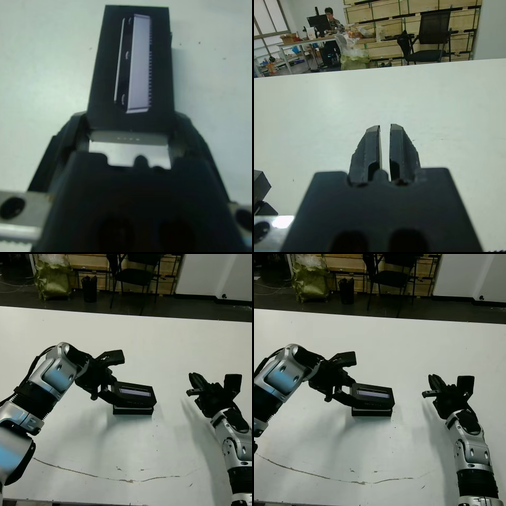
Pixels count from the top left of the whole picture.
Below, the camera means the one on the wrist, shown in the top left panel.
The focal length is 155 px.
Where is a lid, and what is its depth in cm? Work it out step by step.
Location: (133, 78)
Edge pixels: (94, 66), (172, 71)
Apparent size = sqrt((172 - 94)^2 + (71 - 66)^2) = 78 px
True size ≈ 5.2 cm
Depth = focal length * true size / apparent size = 155 * 5.2 / 78 = 10.3 cm
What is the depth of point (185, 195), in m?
0.048
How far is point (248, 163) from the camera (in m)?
0.158
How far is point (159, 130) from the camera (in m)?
0.091
